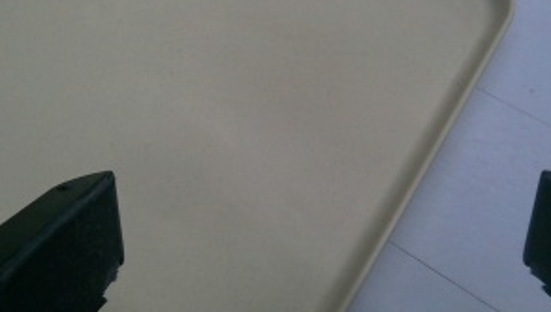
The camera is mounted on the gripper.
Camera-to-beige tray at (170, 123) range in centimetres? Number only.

19.4

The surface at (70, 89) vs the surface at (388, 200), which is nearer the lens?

surface at (388, 200)

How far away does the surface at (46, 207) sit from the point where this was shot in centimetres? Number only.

7.4

